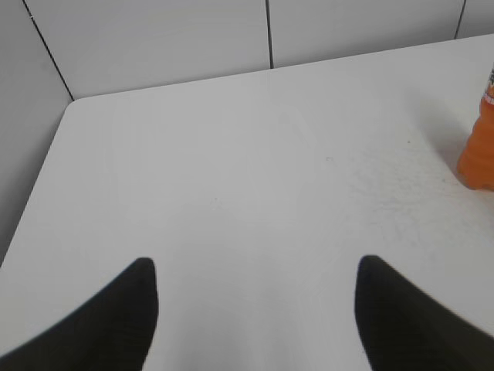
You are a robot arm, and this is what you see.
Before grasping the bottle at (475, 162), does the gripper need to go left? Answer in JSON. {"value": false}
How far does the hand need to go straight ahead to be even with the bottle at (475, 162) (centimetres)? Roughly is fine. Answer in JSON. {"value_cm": 33}
